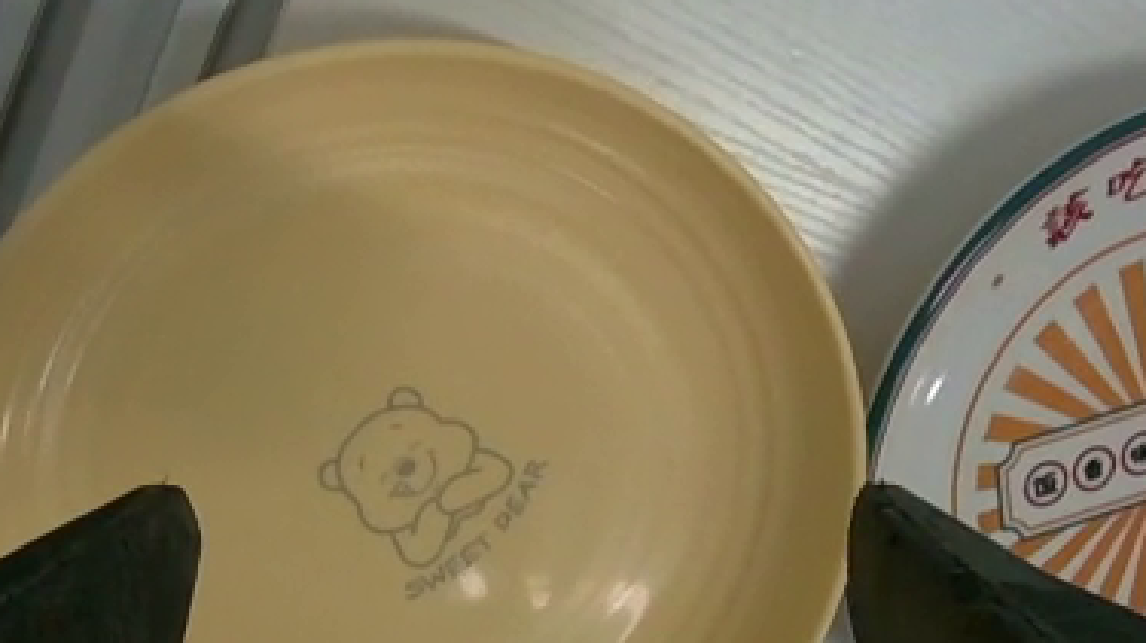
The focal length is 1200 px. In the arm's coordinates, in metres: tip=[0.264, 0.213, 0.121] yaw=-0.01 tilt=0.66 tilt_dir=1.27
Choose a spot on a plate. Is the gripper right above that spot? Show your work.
Plate: pixel (486, 370)
Spot straight below the gripper: (419, 321)
Gap right in the picture ≈ 0.014 m
Gap up in the picture ≈ -0.012 m
Picture right, in the arm's axes = (cos(yaw), sin(yaw)) = (cos(-0.01), sin(-0.01)) = (1.000, -0.010)
Picture up, in the arm's axes = (-sin(yaw), cos(yaw)) = (0.010, 1.000)
Move = gap right × picture right + gap up × picture up = 0.014 × (1.000, -0.010) + (-0.012) × (0.010, 1.000) = (0.014, -0.012) m
Goal = tip + move = (0.264, 0.213) + (0.014, -0.012) = (0.278, 0.201) m
Length of the move = √(0.014² + (-0.012)²) = 0.018 m
Lined up (within 0.02 m)? 0.018 < 0.02, so yes
